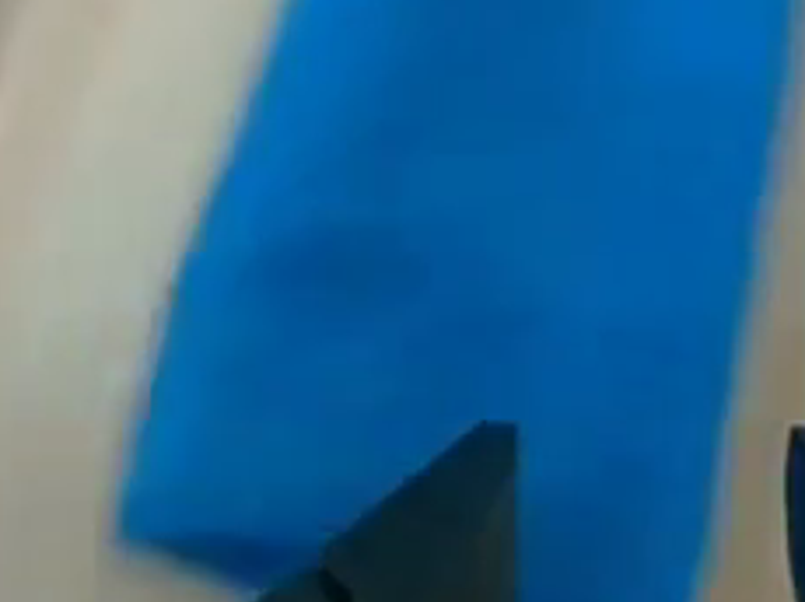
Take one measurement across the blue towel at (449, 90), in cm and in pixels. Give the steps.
Actual size ≈ 7.2 cm
Opposite edges: (273, 50), (768, 163)
Apparent size = √((768 − 273)² + (163 − 50)²) = 508 px
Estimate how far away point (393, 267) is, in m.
0.142
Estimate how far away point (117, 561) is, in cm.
13.4
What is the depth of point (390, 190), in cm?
14.4
